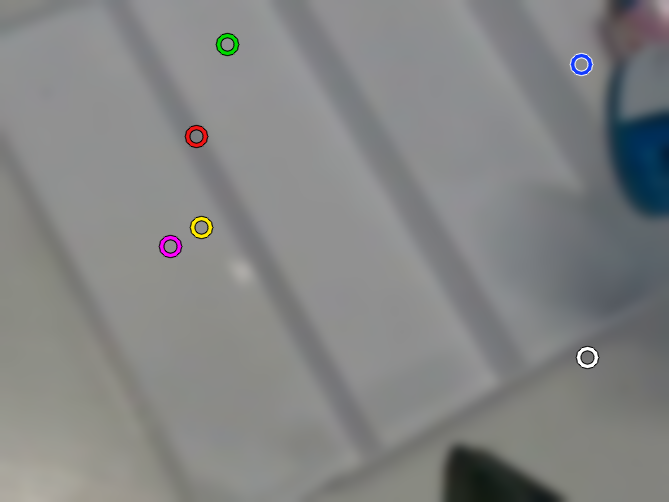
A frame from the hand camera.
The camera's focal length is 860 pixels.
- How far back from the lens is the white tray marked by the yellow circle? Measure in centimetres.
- 39.8 centimeters
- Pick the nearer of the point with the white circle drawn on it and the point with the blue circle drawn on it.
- the point with the white circle drawn on it
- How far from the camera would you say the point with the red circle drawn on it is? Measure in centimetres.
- 40.9 centimeters
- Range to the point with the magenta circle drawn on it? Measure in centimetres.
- 39.2 centimeters
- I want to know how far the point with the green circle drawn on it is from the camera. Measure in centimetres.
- 44.1 centimeters
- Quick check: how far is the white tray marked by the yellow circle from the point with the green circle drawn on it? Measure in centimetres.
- 10.1 centimeters
